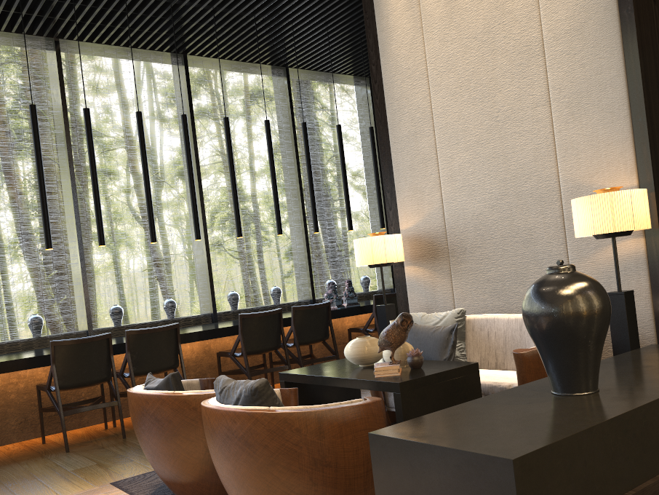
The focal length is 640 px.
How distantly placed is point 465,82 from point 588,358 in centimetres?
274

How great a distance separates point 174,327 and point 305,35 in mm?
4217

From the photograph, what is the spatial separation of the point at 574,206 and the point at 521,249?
0.80m

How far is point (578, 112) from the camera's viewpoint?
3.92 m

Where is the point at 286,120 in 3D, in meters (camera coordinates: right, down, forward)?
(-0.59, -1.72, 8.86)

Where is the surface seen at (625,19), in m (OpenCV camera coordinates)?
(1.64, -1.26, 3.67)

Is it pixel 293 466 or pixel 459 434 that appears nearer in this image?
pixel 459 434

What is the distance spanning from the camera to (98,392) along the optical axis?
562cm

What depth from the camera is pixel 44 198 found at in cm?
556

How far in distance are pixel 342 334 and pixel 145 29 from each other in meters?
3.97

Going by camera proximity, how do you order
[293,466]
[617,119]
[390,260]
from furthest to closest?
1. [390,260]
2. [617,119]
3. [293,466]

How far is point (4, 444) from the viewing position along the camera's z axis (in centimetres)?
512

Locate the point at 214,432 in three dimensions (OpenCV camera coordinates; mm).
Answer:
(-448, 719, 2458)

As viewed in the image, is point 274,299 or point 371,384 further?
point 274,299

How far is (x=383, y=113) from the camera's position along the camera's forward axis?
524 centimetres

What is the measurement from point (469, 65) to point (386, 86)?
833mm

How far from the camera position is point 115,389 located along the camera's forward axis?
4951 millimetres

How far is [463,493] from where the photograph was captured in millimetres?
1799

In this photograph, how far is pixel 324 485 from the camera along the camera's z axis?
2.33 m

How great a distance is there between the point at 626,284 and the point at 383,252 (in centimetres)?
169

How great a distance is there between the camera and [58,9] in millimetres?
6372

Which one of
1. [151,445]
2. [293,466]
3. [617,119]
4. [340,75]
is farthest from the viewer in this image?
[340,75]

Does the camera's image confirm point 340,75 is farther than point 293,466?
Yes
